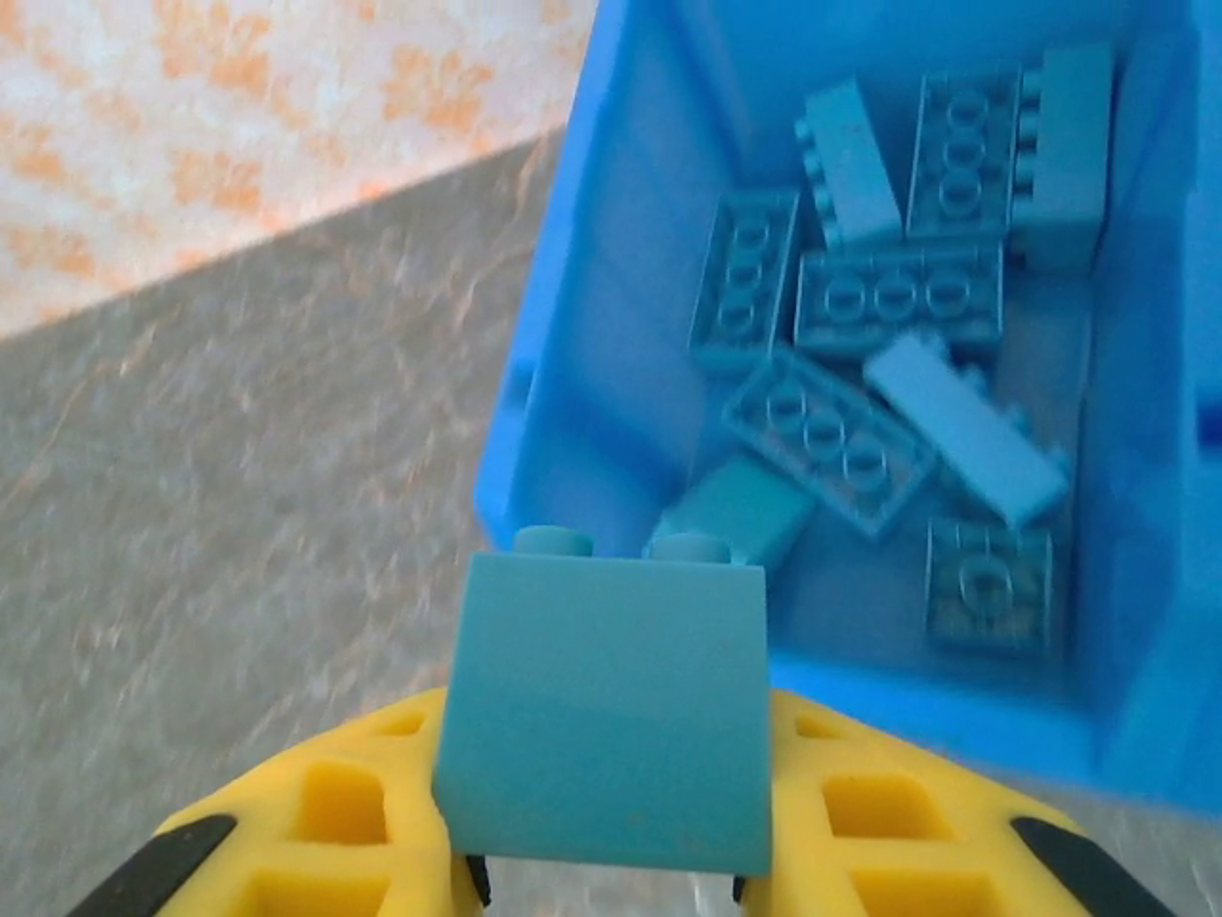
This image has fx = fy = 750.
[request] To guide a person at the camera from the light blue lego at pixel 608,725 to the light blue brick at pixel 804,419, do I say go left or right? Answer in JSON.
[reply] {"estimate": "right"}
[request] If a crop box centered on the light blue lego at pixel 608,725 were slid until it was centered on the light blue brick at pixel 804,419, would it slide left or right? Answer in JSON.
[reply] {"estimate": "right"}
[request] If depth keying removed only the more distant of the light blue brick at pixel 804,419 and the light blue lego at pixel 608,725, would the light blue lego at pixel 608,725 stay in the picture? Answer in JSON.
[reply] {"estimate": "yes"}
